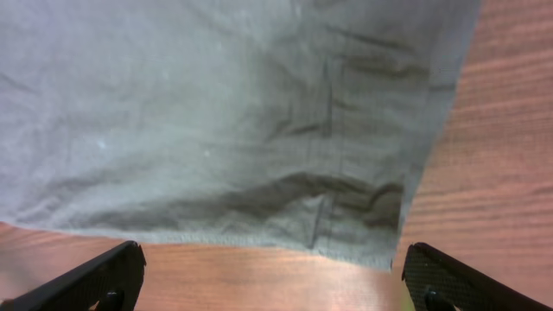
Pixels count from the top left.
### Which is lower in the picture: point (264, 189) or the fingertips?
The fingertips

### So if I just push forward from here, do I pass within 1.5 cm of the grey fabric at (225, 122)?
No

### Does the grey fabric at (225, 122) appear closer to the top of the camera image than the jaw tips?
Yes

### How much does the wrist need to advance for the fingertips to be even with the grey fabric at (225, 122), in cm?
11.6 cm

